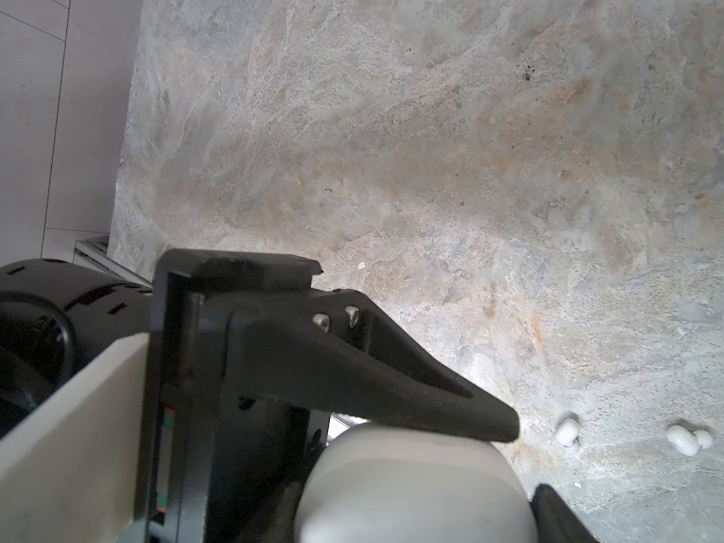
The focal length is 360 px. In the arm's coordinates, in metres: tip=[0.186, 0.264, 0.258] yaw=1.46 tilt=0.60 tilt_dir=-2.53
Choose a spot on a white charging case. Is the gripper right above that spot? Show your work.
White charging case: at (414, 531)
Spot straight below the gripper: (404, 506)
Error right in the picture ~ 0.007 m
Error up in the picture ~ 0.001 m
Picture right, in the arm's axes = (cos(yaw), sin(yaw)) = (cos(1.46), sin(1.46)) = (0.111, 0.994)
Picture up, in the arm's axes = (-sin(yaw), cos(yaw)) = (-0.994, 0.111)
Move = error right * picture right + error up * picture up = 0.007 * (0.111, 0.994) + 0.001 * (-0.994, 0.111) = (0.000, 0.007) m
Goal = tip + move = (0.186, 0.264) + (0.000, 0.007) = (0.186, 0.271) m
Length of the move = sqrt(0.000**2 + 0.007**2) = 0.007 m
Lined up (within 0.02 m)? 0.007 < 0.02, so yes
